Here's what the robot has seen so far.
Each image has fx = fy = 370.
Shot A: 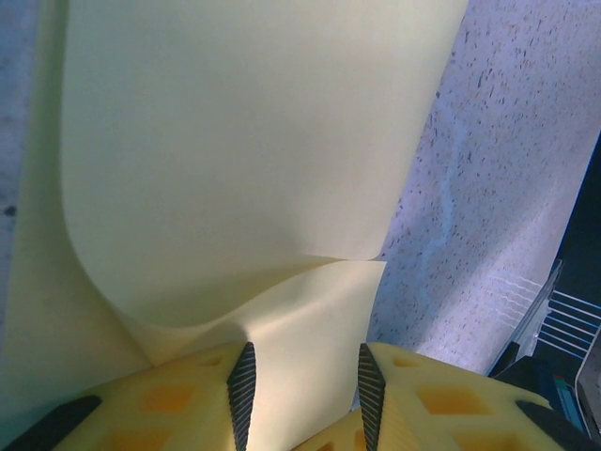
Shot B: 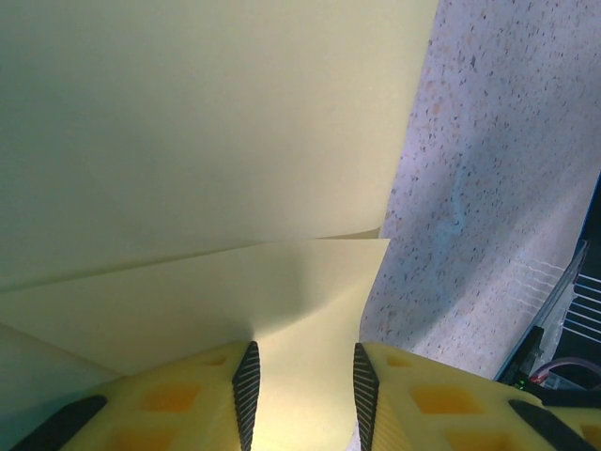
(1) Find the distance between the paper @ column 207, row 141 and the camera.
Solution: 6.8 cm
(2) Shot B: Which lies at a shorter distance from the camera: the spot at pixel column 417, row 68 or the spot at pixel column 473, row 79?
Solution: the spot at pixel column 417, row 68
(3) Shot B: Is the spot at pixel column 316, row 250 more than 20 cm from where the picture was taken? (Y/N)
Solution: N
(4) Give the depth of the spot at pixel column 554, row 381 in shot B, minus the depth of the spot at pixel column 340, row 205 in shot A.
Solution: 49.6 cm
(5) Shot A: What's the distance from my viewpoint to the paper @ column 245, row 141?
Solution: 7.5 cm
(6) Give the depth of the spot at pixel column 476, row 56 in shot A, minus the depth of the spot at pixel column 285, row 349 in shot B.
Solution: 2.8 cm
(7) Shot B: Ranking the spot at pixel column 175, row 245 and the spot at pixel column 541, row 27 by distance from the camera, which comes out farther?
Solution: the spot at pixel column 541, row 27
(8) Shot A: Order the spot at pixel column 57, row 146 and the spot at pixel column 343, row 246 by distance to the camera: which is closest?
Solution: the spot at pixel column 57, row 146
